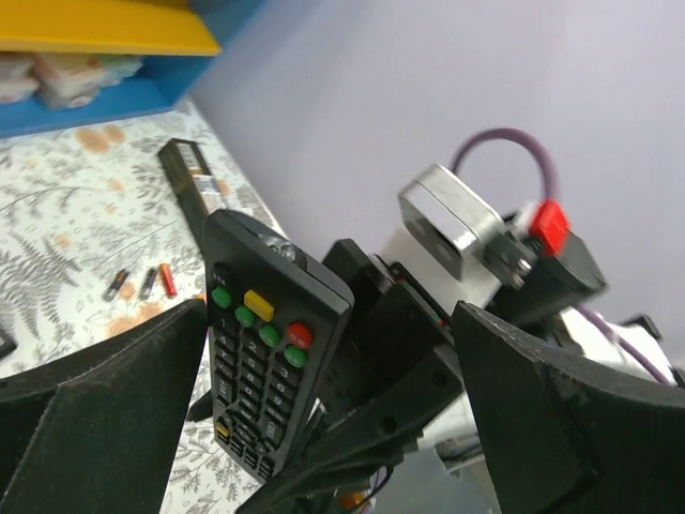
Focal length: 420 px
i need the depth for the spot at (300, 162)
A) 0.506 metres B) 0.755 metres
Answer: B)
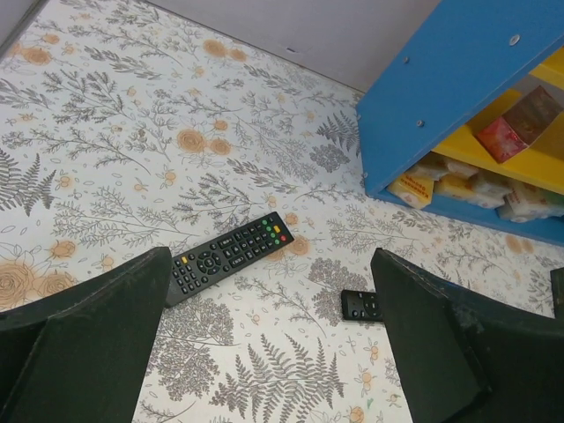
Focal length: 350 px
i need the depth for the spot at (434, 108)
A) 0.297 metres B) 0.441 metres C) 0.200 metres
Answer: B)
